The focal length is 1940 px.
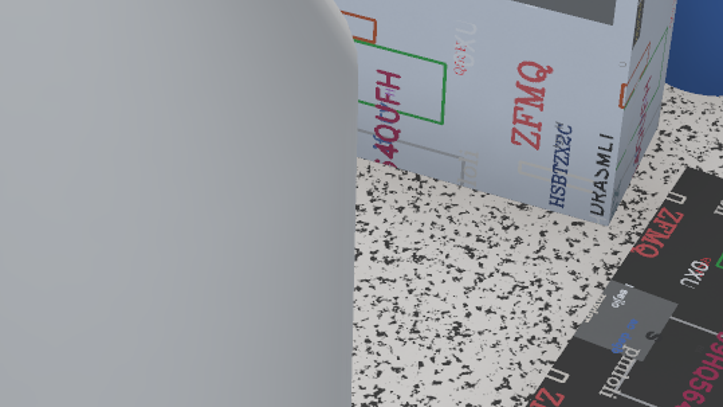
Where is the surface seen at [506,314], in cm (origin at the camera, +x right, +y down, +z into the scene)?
(4.3, 3.3, 56.8)

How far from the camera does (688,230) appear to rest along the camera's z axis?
0.58m

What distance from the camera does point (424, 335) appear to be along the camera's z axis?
561 millimetres

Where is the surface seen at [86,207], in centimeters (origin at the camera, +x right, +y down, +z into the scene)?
(-3.2, 0.0, 22.8)

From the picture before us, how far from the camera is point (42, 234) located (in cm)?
22.8

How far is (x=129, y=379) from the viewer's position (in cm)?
24.3

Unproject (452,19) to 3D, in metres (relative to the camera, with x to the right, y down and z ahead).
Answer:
(0.027, -0.055, 0.575)

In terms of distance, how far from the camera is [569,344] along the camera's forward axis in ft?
1.77

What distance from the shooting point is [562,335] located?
562 mm

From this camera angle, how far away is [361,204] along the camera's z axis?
60.6 cm

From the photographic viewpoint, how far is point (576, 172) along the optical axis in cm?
59.1

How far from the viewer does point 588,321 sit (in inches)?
21.55
